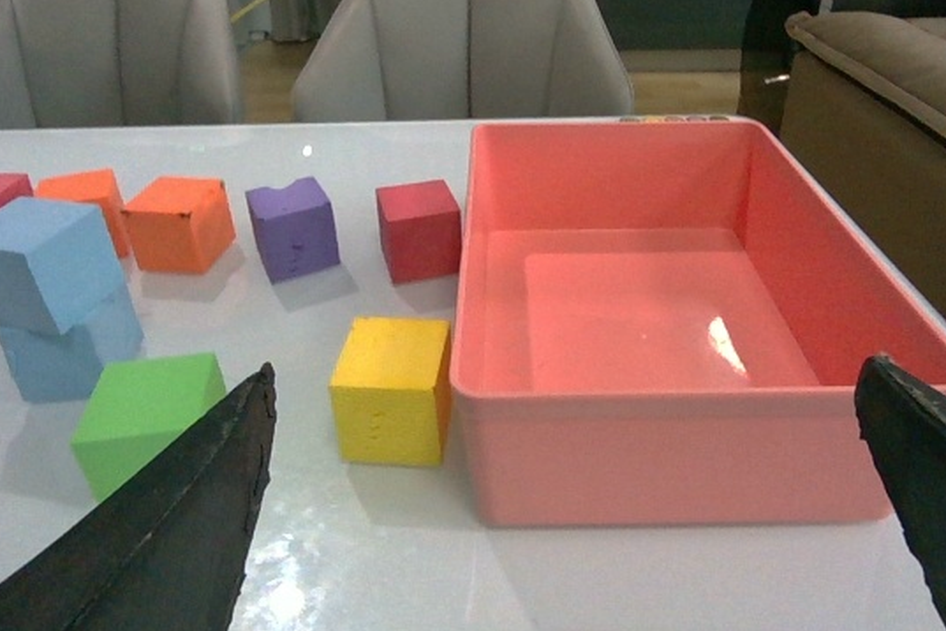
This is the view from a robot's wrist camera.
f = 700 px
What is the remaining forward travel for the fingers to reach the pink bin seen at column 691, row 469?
About 6.4 in
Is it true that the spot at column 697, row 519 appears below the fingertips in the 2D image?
Yep
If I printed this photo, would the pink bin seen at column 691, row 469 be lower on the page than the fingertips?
Yep
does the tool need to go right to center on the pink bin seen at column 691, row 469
Yep
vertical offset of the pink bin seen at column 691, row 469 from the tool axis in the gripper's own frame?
Down: 8.2 in
